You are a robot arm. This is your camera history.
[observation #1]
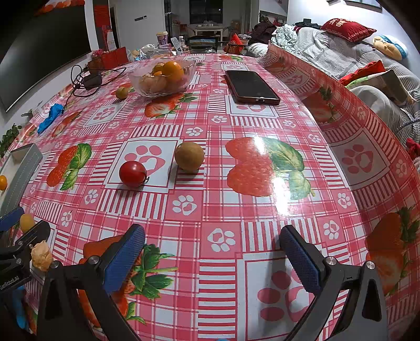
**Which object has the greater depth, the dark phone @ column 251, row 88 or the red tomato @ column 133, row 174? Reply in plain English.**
The dark phone.

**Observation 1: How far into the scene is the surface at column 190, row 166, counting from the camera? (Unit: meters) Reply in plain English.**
Roughly 0.134 m from the viewpoint.

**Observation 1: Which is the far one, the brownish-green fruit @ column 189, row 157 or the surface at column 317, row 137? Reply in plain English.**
Looks like the surface at column 317, row 137.

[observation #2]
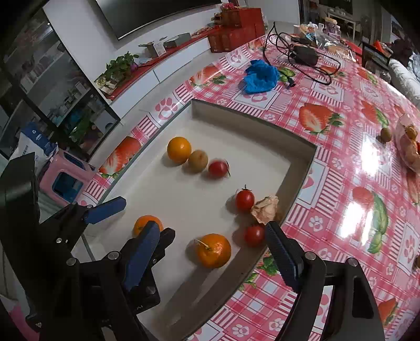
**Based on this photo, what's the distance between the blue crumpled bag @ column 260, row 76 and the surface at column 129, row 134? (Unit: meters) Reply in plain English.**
Roughly 0.279 m in a straight line.

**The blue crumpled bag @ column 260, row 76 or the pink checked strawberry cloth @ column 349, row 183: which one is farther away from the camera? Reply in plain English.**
The blue crumpled bag.

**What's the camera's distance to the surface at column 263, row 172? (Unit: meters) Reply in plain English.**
The depth is 0.194 m.

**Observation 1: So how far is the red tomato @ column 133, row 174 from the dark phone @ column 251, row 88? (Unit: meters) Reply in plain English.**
Close to 0.236 m.

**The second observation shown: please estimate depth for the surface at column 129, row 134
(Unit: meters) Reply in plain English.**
It's about 0.240 m away.

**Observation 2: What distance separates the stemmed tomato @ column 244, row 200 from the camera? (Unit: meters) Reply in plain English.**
The depth is 0.164 m.

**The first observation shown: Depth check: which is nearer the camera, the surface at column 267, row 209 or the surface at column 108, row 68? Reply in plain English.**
That's the surface at column 267, row 209.

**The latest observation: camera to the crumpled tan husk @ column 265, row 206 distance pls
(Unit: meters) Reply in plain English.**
Somewhere near 0.152 m.

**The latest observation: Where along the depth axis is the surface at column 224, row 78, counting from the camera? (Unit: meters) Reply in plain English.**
The camera is 0.312 m from the surface at column 224, row 78.

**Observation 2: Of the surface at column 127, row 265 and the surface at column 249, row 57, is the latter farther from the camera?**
yes

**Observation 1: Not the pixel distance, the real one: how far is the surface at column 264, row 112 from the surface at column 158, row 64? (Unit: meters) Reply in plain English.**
I get 0.217 m.

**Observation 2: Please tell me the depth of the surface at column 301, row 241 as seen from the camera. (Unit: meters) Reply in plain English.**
The camera is 0.149 m from the surface at column 301, row 241.

